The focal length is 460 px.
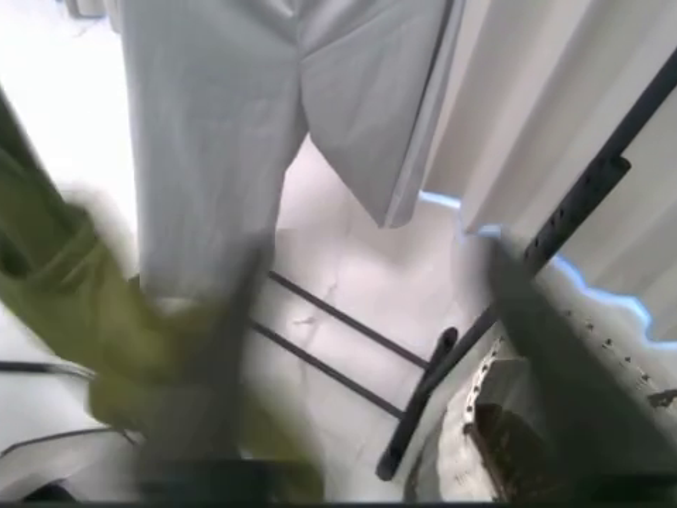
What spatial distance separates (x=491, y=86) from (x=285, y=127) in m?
0.69

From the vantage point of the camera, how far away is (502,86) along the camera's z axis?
112.5cm

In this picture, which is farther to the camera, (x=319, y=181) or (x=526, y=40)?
(x=319, y=181)

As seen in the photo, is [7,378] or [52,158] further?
[52,158]

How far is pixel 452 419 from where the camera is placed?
651mm

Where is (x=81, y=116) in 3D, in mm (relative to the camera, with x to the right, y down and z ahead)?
(-836, -447, 1479)

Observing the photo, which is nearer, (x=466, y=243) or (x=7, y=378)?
(x=7, y=378)

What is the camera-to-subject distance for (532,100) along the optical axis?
1063 mm

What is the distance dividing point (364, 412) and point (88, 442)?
569mm

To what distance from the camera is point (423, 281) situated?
50.22 inches

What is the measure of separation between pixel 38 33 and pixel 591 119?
1918 millimetres

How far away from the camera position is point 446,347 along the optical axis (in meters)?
1.13

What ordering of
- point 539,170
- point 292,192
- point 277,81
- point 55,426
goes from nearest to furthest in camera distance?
point 277,81 → point 55,426 → point 539,170 → point 292,192

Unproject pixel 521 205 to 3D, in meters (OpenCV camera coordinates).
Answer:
(0.511, -0.137, 1.284)

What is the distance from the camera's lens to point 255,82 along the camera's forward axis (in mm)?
606

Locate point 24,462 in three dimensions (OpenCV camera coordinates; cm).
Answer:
(-43.9, 29.2, 63.5)

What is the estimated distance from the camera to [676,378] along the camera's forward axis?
3.953 ft

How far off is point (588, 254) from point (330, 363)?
0.79m

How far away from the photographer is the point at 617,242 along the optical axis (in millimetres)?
1201

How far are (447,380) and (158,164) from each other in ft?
2.65

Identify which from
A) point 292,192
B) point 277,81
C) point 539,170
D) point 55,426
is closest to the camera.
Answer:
point 277,81

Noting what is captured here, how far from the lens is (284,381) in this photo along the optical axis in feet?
3.46

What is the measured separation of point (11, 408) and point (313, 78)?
0.88 meters
